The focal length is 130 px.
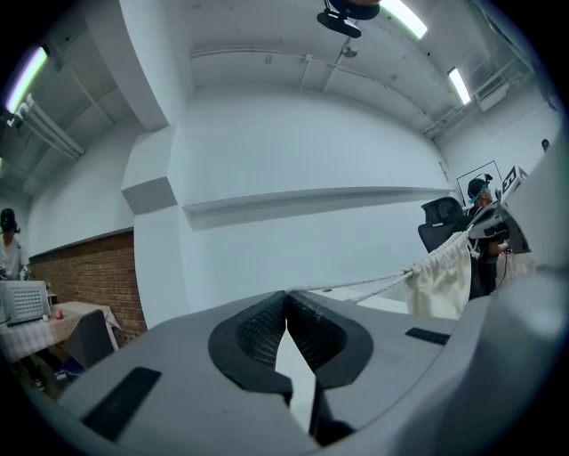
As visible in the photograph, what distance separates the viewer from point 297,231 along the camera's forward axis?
1092mm

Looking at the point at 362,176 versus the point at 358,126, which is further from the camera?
the point at 358,126

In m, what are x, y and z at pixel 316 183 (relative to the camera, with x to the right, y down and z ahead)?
(0.258, -0.351, 1.049)

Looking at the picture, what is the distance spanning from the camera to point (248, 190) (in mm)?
926

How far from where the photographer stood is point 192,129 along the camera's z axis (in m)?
0.933

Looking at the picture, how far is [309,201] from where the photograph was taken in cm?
116.9

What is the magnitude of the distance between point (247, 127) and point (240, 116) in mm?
195

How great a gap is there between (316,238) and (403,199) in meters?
1.488

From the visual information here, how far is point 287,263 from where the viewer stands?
40.31 inches

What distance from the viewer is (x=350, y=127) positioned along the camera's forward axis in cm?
133.8

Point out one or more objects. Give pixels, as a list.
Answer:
- drawstring (356, 283)
- bag (442, 280)

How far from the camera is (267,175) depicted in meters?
0.977

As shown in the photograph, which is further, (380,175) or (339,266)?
(380,175)

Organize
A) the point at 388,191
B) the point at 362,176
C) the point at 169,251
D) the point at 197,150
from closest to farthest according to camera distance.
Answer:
1. the point at 169,251
2. the point at 197,150
3. the point at 362,176
4. the point at 388,191

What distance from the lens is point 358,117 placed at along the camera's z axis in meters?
1.459

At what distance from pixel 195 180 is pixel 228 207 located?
32.5 cm

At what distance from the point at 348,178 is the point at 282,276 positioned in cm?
102.7

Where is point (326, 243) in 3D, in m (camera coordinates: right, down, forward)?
(0.364, 0.147, 1.121)
